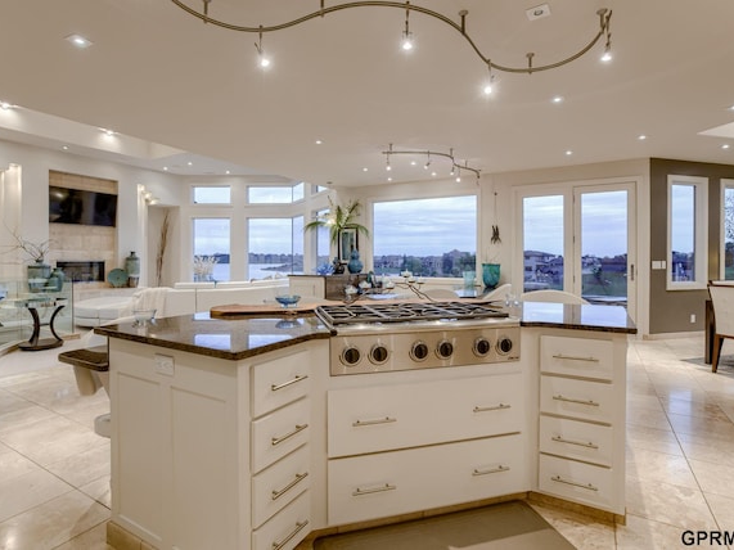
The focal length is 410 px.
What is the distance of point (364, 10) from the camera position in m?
2.39

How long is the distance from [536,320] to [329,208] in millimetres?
7538

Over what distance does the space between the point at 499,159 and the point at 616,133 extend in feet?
5.23

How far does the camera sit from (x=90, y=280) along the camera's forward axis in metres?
8.71

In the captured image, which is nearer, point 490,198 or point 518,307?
point 518,307

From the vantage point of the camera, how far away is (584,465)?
1940mm

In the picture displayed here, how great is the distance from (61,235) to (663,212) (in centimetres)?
1081

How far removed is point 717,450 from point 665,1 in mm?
2750

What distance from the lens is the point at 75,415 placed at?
10.2ft

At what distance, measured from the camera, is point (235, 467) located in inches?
54.5

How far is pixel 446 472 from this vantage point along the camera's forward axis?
1905 millimetres

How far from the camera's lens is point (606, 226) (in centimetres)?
643

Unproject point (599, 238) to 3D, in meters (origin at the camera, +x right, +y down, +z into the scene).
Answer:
(3.63, -0.57, 6.47)

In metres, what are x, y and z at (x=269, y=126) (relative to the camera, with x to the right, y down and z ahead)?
(-1.08, -1.64, 4.49)

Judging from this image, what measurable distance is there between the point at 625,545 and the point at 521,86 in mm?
3210

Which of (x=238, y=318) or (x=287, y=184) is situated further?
(x=287, y=184)

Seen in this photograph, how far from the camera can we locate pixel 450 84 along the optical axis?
3.39 meters

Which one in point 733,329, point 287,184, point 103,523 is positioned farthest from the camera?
point 287,184

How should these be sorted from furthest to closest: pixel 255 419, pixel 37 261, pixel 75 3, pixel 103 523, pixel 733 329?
pixel 37 261, pixel 733 329, pixel 75 3, pixel 103 523, pixel 255 419

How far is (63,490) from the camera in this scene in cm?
214

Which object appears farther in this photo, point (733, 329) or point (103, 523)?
point (733, 329)

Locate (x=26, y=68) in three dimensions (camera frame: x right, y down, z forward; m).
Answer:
(-2.60, -1.57, 3.05)

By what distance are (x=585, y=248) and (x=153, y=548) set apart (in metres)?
6.76
